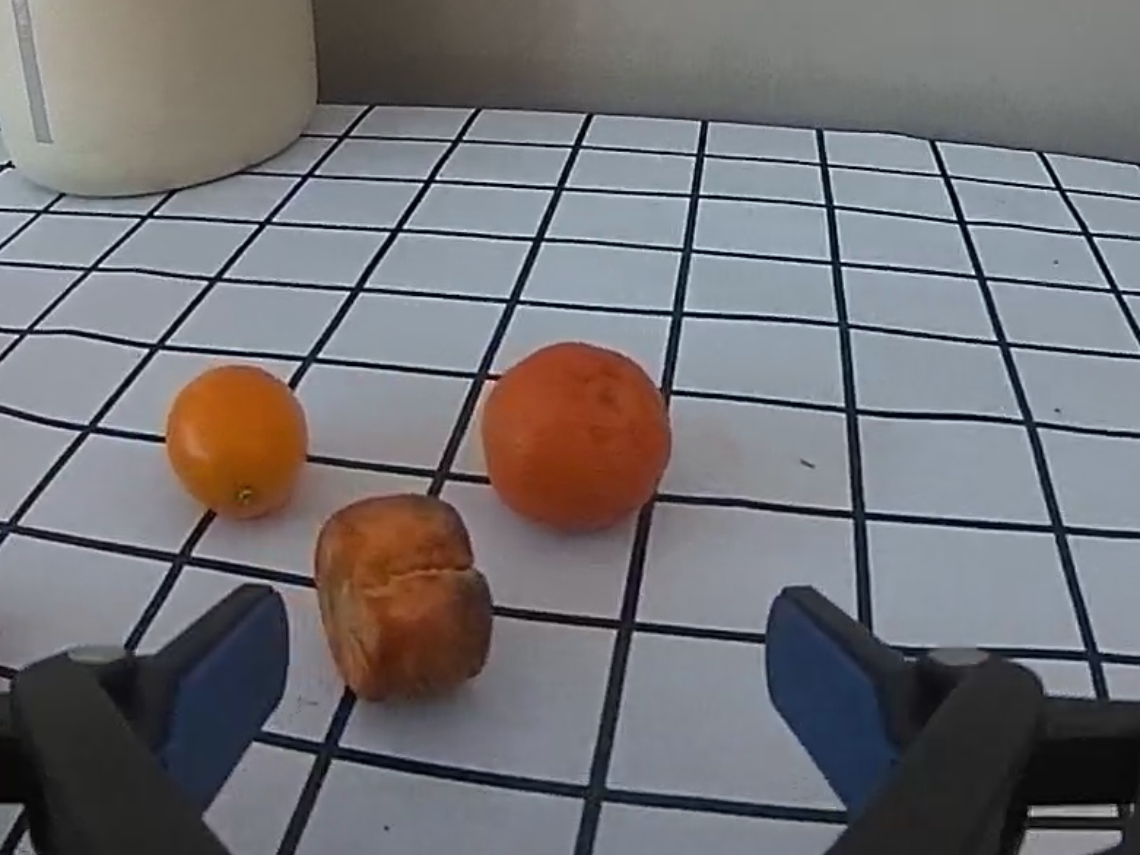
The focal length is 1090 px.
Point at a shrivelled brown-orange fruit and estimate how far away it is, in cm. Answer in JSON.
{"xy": [402, 600], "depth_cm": 17.8}
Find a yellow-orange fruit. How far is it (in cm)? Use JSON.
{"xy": [235, 442], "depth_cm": 22.6}
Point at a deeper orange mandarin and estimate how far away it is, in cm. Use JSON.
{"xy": [575, 435], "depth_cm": 21.6}
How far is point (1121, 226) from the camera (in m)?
0.359
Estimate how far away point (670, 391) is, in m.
0.278
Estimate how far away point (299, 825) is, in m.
0.169
